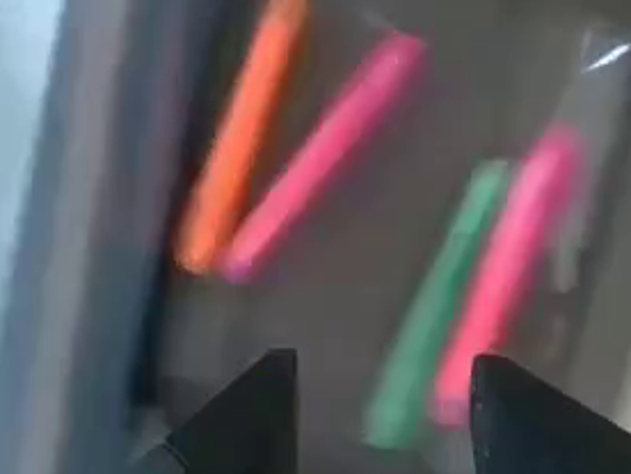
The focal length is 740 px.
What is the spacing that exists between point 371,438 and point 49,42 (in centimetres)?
16.2

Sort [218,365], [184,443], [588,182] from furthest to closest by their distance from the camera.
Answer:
1. [218,365]
2. [588,182]
3. [184,443]

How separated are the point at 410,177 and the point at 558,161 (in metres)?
0.04

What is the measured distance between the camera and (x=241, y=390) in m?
0.09

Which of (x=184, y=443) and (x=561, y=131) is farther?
(x=561, y=131)

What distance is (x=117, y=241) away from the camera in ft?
0.70

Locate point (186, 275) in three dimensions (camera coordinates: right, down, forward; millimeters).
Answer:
(-40, 12, 230)

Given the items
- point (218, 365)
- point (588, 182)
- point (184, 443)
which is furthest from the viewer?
point (218, 365)

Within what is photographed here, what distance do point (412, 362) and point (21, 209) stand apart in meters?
0.14

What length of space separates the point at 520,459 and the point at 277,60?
0.16 meters

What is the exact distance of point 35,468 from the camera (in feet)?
0.75

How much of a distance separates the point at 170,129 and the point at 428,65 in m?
0.08

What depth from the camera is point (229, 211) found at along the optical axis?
21.7 cm

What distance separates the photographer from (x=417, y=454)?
0.706 ft

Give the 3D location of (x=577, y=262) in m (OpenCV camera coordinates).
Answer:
(0.074, 0.007, 0.206)

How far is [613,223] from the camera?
0.20m

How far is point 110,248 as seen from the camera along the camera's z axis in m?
0.21

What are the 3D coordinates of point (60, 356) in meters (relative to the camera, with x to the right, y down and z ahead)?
(-0.074, 0.035, 0.216)

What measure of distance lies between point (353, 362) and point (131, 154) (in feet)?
0.29

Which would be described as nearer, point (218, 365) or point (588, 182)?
point (588, 182)

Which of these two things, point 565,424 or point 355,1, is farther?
point 355,1

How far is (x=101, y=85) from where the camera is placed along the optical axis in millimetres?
215

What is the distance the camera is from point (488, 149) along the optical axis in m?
0.21
